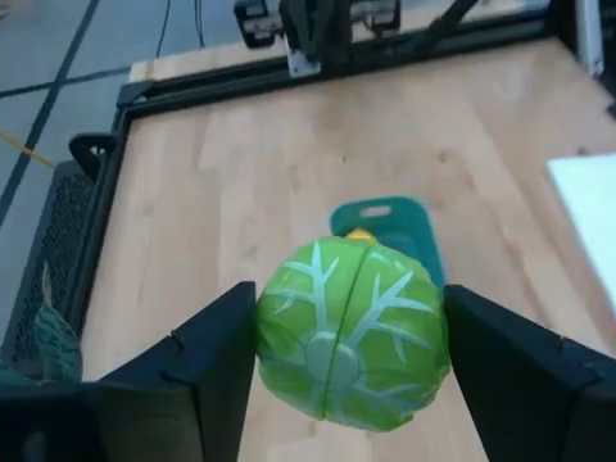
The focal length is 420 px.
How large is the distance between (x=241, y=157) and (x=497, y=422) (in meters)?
0.577

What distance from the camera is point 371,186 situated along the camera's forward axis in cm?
54.5

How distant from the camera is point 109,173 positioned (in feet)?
2.055

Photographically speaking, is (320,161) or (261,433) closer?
(261,433)

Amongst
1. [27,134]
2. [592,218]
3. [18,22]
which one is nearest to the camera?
[592,218]

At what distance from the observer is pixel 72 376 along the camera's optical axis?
282 millimetres

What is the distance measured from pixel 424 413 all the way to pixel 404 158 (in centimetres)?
33.1

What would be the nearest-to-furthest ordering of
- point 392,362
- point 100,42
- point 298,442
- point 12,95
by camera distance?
point 392,362
point 298,442
point 12,95
point 100,42

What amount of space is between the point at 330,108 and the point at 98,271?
409mm

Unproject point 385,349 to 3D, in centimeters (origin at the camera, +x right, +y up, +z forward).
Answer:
(1.7, -2.6, 8.9)

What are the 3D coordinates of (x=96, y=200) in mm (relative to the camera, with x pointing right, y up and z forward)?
(-298, 42, 594)

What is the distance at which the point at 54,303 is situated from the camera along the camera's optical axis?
509 millimetres

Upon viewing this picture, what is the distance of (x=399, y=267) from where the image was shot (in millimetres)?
99

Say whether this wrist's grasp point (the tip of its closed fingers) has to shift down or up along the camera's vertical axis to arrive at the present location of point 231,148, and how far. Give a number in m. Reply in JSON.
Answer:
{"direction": "up", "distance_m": 0.146}

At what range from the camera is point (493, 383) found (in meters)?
0.080

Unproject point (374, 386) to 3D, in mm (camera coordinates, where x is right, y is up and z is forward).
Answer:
(15, -34, 91)

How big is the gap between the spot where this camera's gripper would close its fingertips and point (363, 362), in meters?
0.021

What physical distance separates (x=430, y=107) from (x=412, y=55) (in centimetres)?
12.2

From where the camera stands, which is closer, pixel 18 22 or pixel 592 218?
pixel 592 218

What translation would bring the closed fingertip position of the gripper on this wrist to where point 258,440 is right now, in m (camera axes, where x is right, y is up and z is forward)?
(-0.059, -0.173, 0.271)

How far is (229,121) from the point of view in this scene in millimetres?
678

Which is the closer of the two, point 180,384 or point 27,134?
point 180,384

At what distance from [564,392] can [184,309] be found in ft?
1.504

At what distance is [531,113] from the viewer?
0.581m

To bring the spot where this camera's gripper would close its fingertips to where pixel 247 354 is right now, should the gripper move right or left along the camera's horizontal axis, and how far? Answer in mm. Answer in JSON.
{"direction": "left", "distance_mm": 26}

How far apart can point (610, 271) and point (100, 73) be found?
3.012 metres

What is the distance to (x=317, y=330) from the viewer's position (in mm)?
91
